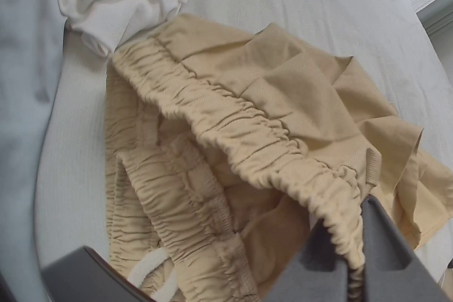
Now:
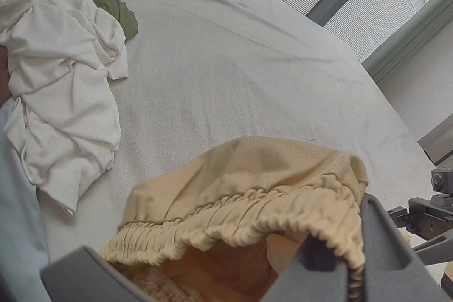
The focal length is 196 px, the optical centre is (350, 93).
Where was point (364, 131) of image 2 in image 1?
[419, 70]
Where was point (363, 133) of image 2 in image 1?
[418, 71]
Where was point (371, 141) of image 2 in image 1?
[425, 82]
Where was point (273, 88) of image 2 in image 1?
[344, 0]
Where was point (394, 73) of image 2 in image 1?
[446, 31]
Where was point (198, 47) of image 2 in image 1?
out of view
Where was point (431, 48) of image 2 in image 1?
out of view
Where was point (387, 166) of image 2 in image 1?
[437, 109]
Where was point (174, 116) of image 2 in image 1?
out of view
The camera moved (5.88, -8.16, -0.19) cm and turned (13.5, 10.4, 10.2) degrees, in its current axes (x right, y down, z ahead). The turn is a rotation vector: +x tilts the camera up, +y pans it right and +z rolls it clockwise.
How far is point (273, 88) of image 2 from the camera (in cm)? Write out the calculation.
Same point in image 1: (344, 0)
Lens distortion: too large to triangulate
Estimated depth: about 42.9 cm
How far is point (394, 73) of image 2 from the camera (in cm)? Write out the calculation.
Same point in image 1: (446, 31)
Lens distortion: too large to triangulate
Estimated depth: about 214.7 cm
